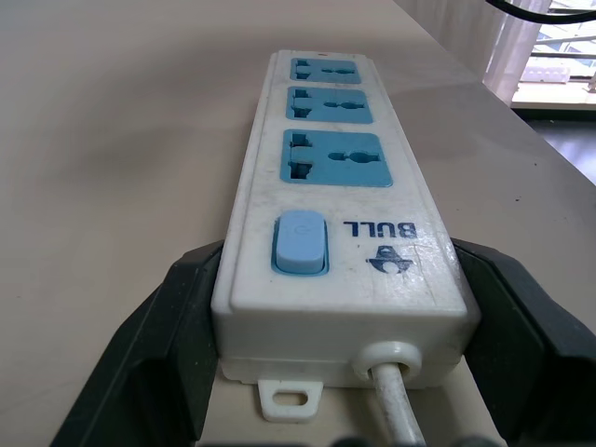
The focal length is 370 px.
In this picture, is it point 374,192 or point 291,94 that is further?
point 291,94

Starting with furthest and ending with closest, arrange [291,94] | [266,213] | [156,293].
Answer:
[291,94], [266,213], [156,293]

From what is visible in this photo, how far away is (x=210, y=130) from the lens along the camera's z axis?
188 mm

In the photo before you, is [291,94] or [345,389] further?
[291,94]

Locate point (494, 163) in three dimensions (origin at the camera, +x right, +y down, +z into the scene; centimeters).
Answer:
(9.5, -3.0, 17.7)

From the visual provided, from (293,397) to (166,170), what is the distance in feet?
0.363

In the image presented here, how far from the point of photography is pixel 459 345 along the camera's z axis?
3.12 inches

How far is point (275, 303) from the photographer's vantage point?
74 millimetres

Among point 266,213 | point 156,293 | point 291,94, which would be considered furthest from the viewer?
point 291,94

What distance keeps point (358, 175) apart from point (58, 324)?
0.096 meters

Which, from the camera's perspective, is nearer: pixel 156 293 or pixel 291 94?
pixel 156 293

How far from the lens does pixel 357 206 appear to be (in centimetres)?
9.6

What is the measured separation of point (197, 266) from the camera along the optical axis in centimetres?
7.8

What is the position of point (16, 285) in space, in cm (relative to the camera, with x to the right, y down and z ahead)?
(-8.7, 1.9, 11.2)

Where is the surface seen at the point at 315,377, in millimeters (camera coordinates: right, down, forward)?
(4, 37, 90)

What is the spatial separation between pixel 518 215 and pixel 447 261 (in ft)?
0.276

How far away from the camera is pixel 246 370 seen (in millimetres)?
88

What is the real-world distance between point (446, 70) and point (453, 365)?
0.251 m

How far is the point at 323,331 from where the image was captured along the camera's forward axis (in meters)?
0.077

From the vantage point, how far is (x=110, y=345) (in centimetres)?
6.2

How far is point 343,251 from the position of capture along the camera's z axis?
8.5 cm

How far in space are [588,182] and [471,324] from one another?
0.460 ft

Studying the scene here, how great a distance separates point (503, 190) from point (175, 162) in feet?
0.478
